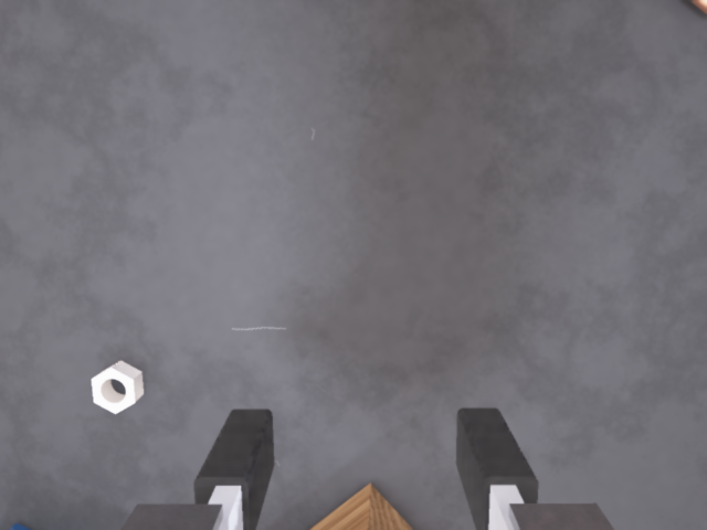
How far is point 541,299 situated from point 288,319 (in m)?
0.095

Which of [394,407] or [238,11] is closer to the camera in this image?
[238,11]

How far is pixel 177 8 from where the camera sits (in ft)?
0.645

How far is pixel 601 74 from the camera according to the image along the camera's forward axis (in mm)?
193

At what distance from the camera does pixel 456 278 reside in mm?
209

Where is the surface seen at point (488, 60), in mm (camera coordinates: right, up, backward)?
(47, 71, -194)

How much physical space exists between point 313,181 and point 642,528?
0.188 metres

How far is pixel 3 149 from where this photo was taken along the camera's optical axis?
209 millimetres

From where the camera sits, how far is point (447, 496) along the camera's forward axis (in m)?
0.225

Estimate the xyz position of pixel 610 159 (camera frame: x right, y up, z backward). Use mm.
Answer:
(91, 37, -198)

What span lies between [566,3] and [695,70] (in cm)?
5.0

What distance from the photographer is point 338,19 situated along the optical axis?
7.66 inches

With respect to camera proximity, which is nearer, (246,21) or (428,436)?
(246,21)

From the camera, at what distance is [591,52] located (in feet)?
0.631

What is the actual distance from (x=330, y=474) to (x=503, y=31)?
0.585 ft

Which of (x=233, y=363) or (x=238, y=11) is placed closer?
(x=238, y=11)

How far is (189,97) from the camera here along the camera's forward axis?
0.663 ft

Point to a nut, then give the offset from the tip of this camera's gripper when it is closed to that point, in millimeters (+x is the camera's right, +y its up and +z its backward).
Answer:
(109,394), offset (-98, -9, -85)
